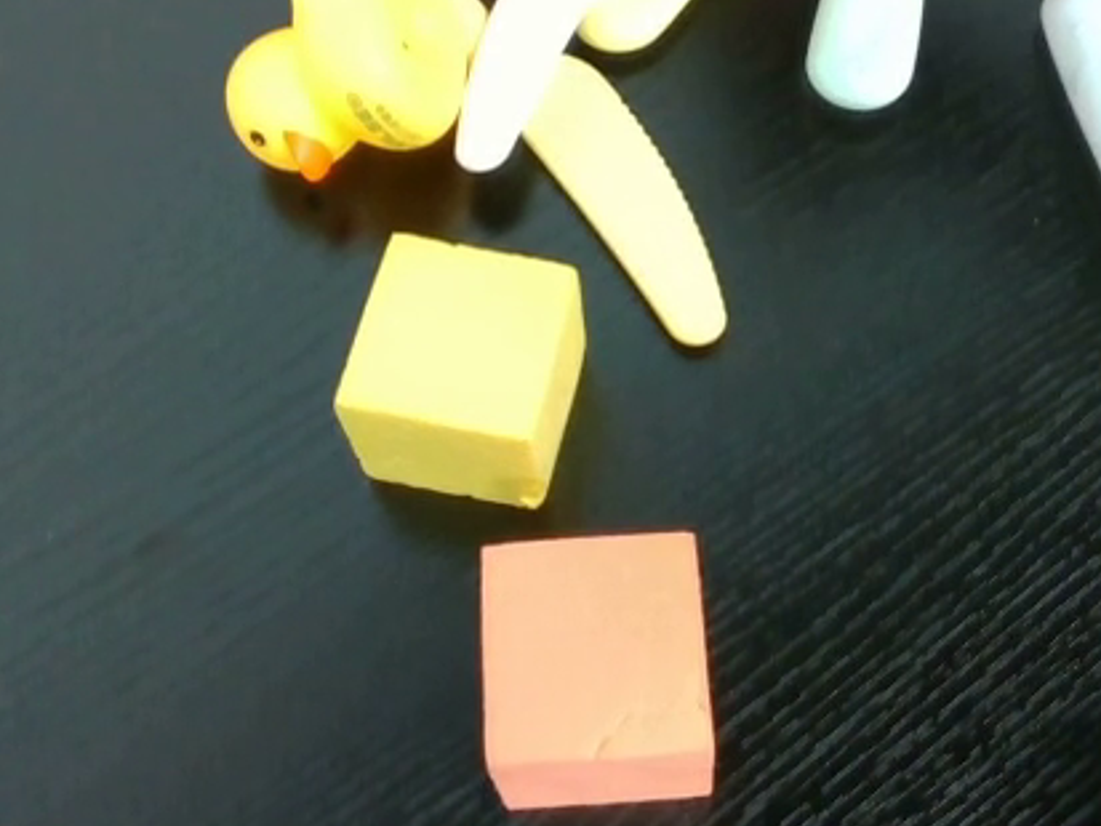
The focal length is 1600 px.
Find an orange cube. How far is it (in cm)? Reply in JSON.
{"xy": [595, 691], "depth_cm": 24.8}
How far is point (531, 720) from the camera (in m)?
0.247
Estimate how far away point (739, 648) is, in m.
0.287
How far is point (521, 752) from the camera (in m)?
0.245
